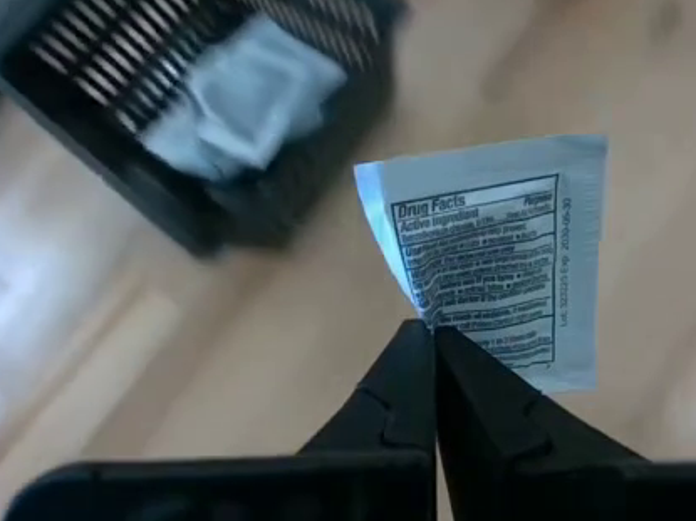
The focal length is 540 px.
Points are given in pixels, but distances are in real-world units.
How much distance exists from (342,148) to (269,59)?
56mm

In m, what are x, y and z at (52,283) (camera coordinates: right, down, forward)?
(-0.138, 0.011, 0.265)

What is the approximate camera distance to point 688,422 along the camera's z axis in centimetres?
16.7

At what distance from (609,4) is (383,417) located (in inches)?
8.63

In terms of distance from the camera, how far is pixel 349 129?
0.207 meters

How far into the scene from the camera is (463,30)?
0.233 meters

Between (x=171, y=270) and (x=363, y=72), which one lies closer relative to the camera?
(x=363, y=72)

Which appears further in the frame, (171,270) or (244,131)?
(171,270)

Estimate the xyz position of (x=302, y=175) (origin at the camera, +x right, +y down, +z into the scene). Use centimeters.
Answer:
(-1.6, -3.1, 19.6)

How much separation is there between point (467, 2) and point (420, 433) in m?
0.223

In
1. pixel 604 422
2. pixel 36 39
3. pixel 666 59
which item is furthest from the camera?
pixel 36 39

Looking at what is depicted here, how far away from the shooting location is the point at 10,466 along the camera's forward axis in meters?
0.246

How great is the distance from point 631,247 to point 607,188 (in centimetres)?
2.4

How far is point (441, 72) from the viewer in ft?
0.757

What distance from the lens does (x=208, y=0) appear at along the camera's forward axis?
0.904 feet

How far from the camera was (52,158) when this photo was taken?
288mm

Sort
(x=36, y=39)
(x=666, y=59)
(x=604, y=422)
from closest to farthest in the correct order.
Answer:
(x=604, y=422) < (x=666, y=59) < (x=36, y=39)

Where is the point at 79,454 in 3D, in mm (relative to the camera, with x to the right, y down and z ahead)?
(-111, 81, 236)

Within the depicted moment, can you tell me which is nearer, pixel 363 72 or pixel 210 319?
pixel 363 72

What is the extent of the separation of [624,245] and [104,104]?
9.66 inches

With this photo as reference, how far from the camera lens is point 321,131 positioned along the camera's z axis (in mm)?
187

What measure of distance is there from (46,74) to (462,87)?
0.608ft

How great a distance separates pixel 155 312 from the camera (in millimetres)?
243
